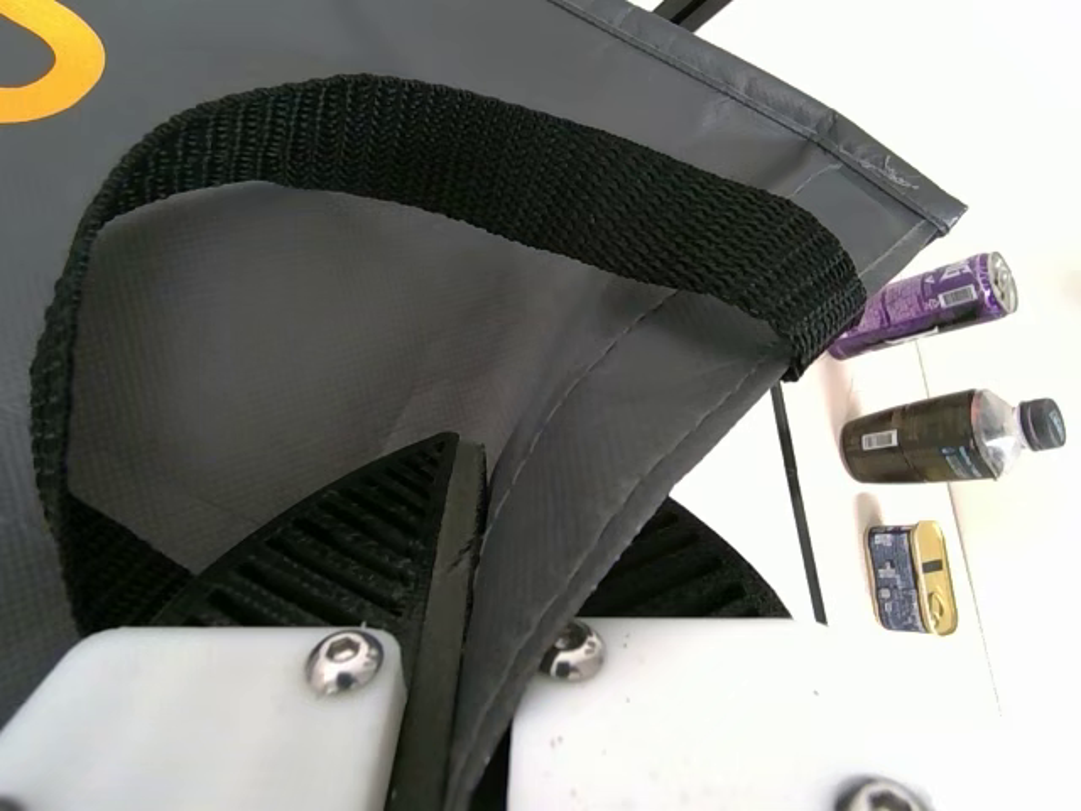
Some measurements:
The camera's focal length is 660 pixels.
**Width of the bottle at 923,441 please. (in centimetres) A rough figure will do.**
7 cm

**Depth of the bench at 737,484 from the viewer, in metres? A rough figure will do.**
0.52 m

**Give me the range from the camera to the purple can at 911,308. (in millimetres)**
568 mm

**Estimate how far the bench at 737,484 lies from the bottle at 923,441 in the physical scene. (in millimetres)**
183 mm

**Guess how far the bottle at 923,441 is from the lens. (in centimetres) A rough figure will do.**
56 cm

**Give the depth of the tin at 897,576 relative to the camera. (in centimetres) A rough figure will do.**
59 cm

